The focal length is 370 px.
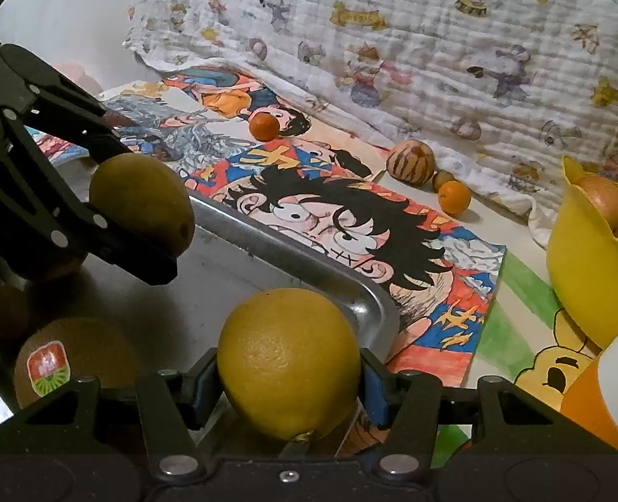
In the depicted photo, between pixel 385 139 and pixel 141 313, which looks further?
pixel 385 139

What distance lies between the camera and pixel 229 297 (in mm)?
219

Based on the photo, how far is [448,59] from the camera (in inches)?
14.10

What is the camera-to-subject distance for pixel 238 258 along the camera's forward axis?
24.7cm

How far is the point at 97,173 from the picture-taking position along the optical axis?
165 millimetres

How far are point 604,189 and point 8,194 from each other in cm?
39.7

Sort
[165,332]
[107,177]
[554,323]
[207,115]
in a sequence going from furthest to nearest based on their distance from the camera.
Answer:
[207,115]
[554,323]
[165,332]
[107,177]

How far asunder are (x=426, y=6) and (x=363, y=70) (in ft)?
0.37

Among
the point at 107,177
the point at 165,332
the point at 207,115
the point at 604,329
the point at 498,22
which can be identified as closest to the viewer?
the point at 107,177

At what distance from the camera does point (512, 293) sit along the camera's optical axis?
0.898ft

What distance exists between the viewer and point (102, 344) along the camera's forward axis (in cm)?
12.3

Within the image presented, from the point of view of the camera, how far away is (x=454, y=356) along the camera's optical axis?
0.20m

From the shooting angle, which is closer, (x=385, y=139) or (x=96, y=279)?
(x=96, y=279)

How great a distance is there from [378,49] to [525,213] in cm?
25.3

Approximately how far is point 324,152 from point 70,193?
12.89 inches

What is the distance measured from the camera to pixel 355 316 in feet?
0.74

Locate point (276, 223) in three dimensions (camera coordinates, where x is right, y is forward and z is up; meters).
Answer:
(-0.025, 0.290, 0.021)

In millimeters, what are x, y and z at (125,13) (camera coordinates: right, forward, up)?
(-414, 669, 557)

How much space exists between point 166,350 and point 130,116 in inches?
12.92

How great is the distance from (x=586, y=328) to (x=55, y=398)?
1.087 ft

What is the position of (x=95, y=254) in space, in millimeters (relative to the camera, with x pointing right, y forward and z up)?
(-84, 132, -1)

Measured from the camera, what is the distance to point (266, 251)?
252mm
